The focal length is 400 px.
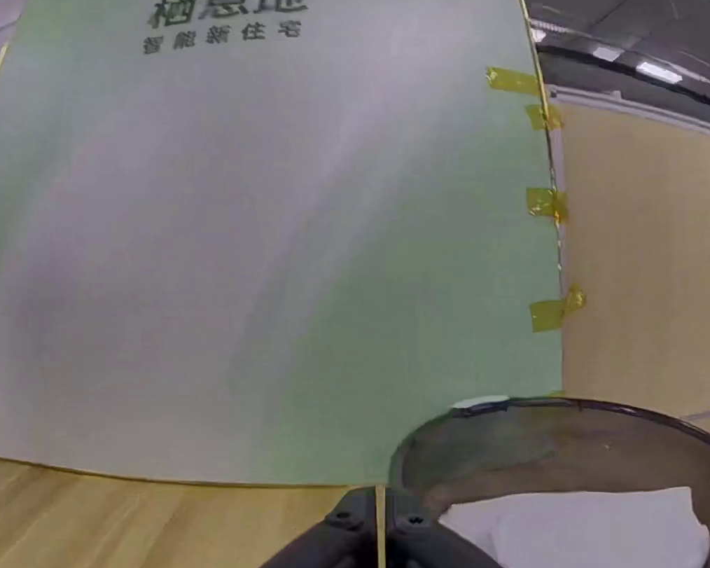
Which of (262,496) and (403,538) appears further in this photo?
(262,496)

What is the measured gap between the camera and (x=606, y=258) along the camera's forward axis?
60.6 cm

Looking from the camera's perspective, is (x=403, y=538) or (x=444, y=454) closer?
(x=403, y=538)

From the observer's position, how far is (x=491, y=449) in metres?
0.459

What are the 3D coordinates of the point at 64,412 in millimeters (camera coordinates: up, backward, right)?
(-205, -541, -499)

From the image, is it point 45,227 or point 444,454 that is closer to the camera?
point 444,454

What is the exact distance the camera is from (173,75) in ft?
1.955

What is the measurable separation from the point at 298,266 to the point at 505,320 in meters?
0.320

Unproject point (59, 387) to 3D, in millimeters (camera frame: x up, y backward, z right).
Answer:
(-162, -543, -506)

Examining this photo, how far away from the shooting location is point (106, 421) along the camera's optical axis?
54.5 cm

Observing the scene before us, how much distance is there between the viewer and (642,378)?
59.3 cm

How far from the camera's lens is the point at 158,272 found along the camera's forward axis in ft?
1.851

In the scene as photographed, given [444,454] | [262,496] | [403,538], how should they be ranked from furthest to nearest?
[262,496], [444,454], [403,538]

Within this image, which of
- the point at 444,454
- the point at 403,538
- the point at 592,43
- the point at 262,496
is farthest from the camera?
the point at 592,43

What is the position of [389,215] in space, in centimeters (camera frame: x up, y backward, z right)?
(10.2, -58.4, 5.0)

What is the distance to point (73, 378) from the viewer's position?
54.6cm

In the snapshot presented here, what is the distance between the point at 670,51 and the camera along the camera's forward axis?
11.130ft

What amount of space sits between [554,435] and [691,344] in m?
0.436

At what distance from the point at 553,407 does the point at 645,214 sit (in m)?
0.429

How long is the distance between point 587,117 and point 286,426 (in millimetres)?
752

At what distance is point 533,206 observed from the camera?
59.4cm

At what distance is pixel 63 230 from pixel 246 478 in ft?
1.671

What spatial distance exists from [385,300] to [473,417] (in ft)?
0.679
